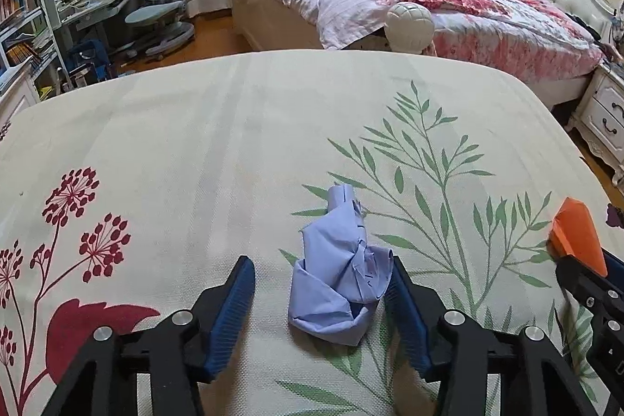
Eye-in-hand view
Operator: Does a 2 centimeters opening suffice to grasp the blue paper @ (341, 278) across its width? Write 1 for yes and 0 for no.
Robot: 0
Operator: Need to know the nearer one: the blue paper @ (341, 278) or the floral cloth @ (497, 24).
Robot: The blue paper
